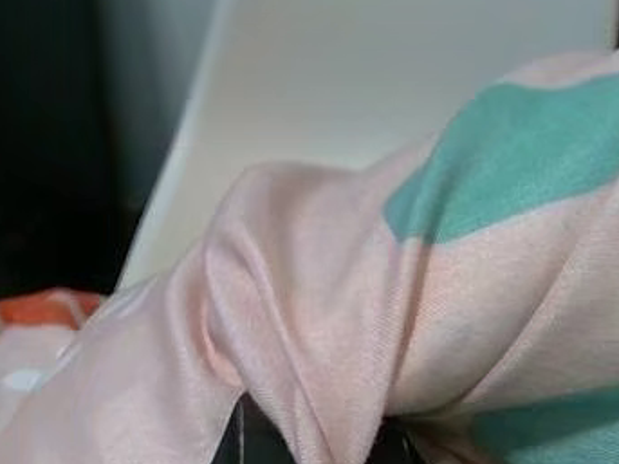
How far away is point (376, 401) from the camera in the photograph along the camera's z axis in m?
0.08

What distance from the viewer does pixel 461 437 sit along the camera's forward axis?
0.10 meters

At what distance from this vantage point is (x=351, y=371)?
0.09 metres

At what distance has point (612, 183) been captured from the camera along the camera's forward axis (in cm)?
8.9

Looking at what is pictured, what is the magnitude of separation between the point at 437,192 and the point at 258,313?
2.9 centimetres

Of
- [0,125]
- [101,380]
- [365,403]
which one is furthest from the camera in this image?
[0,125]

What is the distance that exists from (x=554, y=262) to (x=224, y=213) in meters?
0.05

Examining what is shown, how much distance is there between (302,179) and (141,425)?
1.96 inches

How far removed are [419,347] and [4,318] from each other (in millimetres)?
142

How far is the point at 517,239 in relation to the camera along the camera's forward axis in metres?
0.09

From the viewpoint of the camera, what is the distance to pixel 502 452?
9.8 cm

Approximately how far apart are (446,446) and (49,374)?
8.1 cm

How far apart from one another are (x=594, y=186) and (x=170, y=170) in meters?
0.67

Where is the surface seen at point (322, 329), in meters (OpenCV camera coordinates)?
(0.001, 0.012, 0.092)

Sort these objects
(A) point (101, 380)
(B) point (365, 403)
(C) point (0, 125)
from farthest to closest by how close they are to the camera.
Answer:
(C) point (0, 125) > (A) point (101, 380) > (B) point (365, 403)

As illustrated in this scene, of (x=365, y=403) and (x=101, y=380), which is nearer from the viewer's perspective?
(x=365, y=403)

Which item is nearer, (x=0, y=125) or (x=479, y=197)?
(x=479, y=197)

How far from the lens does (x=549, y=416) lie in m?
0.09

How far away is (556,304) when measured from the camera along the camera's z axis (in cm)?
8.6

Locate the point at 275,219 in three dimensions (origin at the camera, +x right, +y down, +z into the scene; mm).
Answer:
(-6, -2, 116)

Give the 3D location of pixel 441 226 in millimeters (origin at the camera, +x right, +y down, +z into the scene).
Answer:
(17, -1, 96)

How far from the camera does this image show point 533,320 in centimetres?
8.7

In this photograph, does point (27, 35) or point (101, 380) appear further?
point (27, 35)
